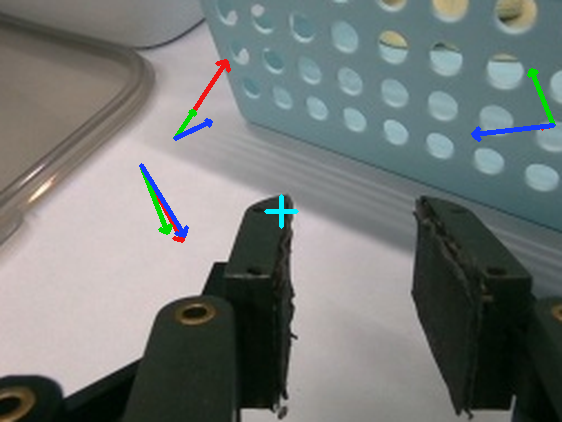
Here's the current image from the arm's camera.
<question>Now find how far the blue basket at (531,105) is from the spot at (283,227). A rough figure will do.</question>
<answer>They're about 73 mm apart.</answer>
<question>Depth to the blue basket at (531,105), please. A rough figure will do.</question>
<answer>Depth: 114 mm.</answer>
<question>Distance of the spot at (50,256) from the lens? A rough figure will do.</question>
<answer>Estimated at 174 mm.</answer>
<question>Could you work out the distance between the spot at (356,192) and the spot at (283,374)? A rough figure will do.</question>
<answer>Straight line: 96 mm.</answer>
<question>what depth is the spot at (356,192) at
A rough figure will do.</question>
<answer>167 mm, roughly.</answer>
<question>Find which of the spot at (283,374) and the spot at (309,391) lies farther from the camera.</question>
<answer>I think the spot at (309,391).</answer>
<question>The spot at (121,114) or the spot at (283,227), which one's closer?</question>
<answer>It's the spot at (283,227).</answer>
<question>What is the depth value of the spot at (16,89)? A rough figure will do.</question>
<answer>It's about 250 mm away.</answer>
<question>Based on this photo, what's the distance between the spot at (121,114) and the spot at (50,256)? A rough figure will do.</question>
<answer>Somewhere around 73 mm.</answer>
